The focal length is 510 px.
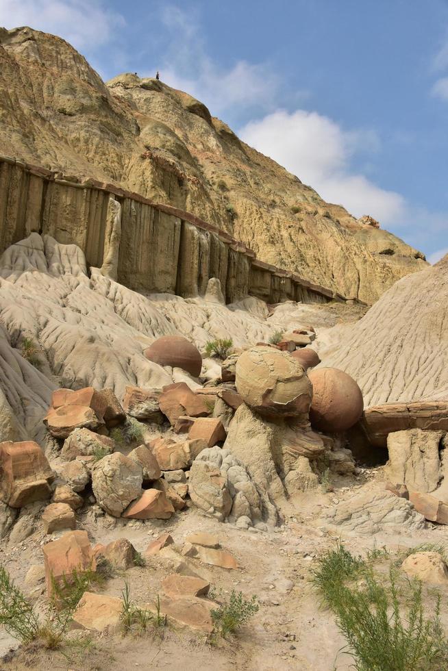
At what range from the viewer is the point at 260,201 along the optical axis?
147 ft

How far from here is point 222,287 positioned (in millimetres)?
28578

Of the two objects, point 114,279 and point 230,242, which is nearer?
point 114,279

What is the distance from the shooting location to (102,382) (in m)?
13.4

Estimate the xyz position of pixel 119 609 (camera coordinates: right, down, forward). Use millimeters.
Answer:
(-823, 2160, 4039)

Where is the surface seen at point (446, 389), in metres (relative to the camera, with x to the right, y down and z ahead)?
(4.57, 1.12, 10.55)

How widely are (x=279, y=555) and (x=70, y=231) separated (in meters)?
19.2

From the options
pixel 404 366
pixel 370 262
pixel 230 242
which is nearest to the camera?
pixel 404 366

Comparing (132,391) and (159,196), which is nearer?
(132,391)

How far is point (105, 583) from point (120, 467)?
6.45 feet

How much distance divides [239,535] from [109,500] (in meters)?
1.74

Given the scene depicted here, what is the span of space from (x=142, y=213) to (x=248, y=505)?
19.8 metres

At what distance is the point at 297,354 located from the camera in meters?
18.7

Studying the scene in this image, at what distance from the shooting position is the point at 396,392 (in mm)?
11492

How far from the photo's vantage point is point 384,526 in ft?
22.9

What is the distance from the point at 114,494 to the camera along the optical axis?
662 centimetres

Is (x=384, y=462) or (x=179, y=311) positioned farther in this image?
(x=179, y=311)

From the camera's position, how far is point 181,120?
167 feet

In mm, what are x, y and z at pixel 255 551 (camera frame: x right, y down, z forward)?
(377, 2613, 6203)

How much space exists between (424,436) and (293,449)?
2.43m

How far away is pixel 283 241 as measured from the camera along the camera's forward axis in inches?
1635

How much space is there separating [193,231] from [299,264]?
15144 millimetres

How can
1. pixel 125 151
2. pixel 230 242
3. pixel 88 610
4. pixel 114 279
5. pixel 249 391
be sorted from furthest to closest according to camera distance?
pixel 125 151 → pixel 230 242 → pixel 114 279 → pixel 249 391 → pixel 88 610
